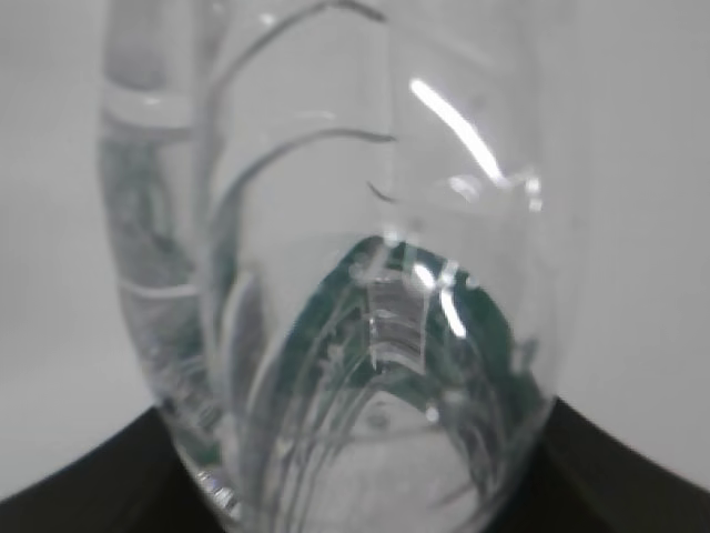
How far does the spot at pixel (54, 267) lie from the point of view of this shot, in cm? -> 25.7 centimeters
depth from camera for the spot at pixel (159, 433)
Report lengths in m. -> 0.082 meters
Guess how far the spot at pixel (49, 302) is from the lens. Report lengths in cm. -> 25.8 centimeters
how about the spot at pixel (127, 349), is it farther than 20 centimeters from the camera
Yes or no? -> yes
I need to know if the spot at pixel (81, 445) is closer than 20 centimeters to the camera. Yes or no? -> no
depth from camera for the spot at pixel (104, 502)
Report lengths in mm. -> 64 millimeters
